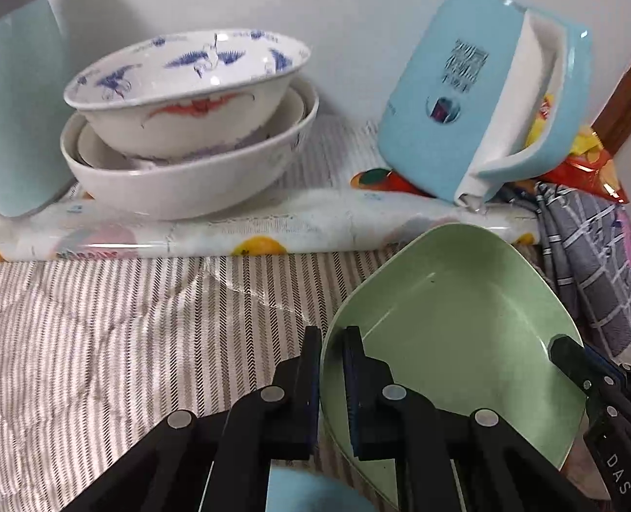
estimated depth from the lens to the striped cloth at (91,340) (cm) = 15.3
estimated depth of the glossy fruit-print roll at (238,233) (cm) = 19.2
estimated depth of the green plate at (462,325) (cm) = 15.1
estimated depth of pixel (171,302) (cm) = 17.8
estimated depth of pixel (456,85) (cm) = 18.7
